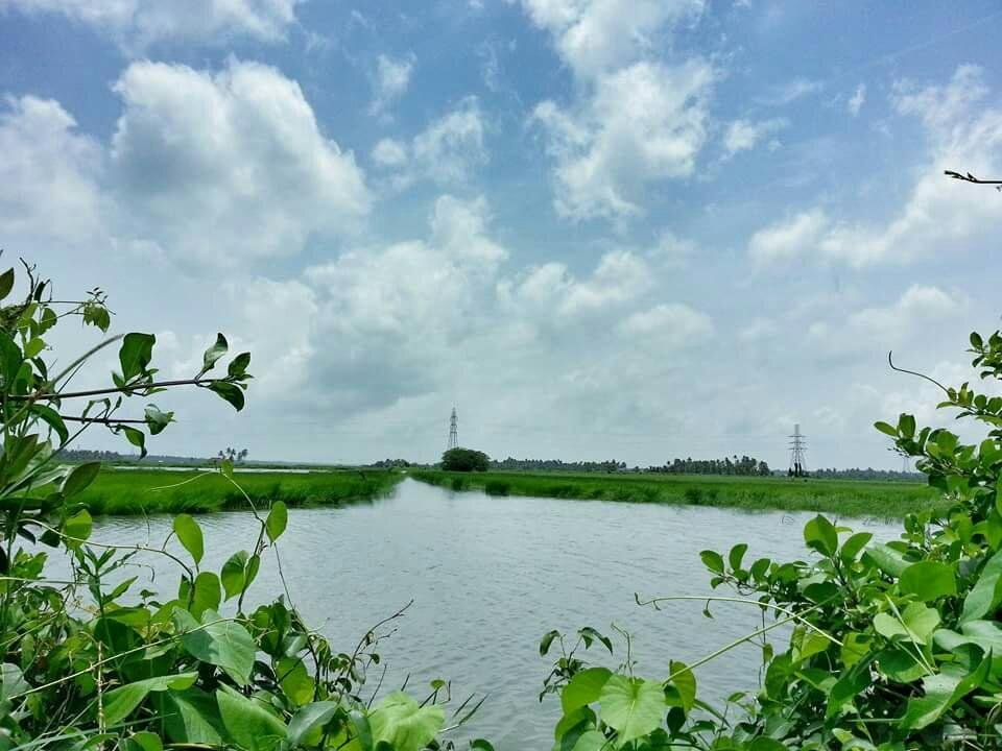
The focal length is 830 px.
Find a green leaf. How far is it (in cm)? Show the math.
Position in the image: (139, 693)
Endpoints: (104, 710), (196, 673)
Span in the image = sqrt((196 - 104)^2 + (710 - 673)^2) = 99 px
Actual span: about 9.2 cm
Distance from the camera = focal length * actual span / span in the image = 830 * 9.2 / 99 = 77.1 cm
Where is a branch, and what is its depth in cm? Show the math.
Position in the image: (118, 389)
Endpoints: (7, 397), (224, 379)
Span in the image = sqrt((224 - 7)^2 + (397 - 379)^2) = 218 px
Actual span: about 27.5 cm
Distance from the camera = focal length * actual span / span in the image = 830 * 27.5 / 218 = 104.7 cm
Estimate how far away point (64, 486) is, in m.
0.953
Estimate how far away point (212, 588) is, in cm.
96.4
